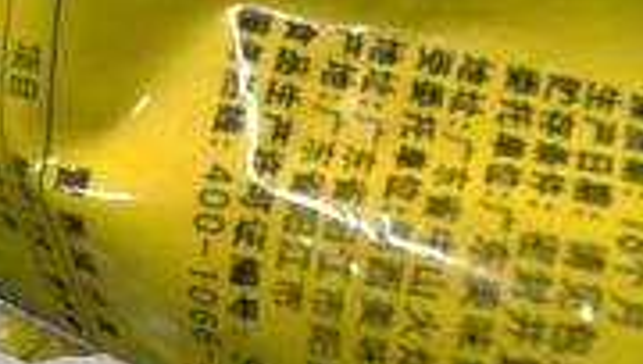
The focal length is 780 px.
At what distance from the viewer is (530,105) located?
0.206 feet

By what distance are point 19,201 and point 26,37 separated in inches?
0.57

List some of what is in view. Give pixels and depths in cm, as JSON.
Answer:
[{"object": "bag", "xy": [509, 123], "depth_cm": 6.2}]

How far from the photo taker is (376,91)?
63 millimetres

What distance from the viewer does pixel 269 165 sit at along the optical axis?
2.43 inches

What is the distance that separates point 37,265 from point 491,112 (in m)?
0.043

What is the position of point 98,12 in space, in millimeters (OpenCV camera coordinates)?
(-19, -14, 64)

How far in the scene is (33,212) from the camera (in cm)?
6.7

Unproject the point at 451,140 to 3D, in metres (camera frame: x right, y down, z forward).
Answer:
(0.010, -0.003, 0.062)

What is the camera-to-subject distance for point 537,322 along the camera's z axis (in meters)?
0.057

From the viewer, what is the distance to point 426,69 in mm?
64

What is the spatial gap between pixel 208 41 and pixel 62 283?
0.085 ft

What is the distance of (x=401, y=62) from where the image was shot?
0.210 feet

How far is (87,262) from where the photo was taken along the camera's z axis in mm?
66
